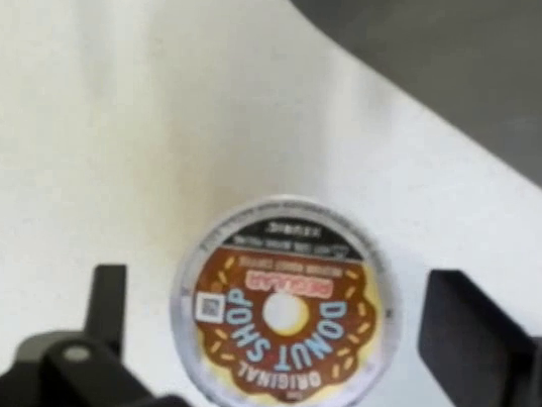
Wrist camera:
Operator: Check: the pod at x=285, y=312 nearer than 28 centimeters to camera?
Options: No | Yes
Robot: Yes
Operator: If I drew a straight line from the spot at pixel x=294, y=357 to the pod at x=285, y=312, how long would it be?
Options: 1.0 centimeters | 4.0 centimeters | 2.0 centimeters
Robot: 1.0 centimeters
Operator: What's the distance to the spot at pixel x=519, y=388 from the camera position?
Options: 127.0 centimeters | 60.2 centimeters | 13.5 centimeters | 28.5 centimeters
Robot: 13.5 centimeters
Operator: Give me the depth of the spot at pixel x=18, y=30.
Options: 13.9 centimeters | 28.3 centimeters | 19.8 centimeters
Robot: 19.8 centimeters
